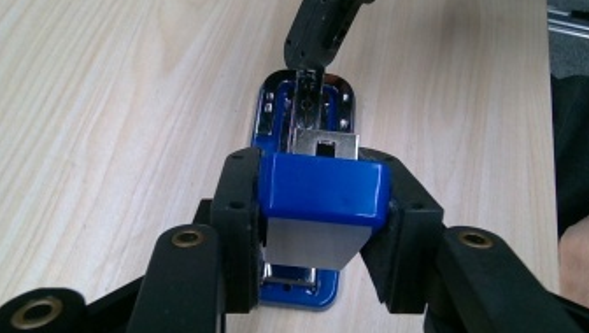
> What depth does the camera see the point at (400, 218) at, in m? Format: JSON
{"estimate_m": 0.074}
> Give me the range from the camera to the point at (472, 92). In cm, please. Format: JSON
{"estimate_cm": 24.6}
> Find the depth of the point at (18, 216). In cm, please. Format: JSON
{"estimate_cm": 19.7}
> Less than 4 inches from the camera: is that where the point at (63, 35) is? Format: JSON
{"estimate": false}
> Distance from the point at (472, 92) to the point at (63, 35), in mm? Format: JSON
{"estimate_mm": 269}
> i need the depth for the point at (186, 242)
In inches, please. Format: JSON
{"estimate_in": 2.7}
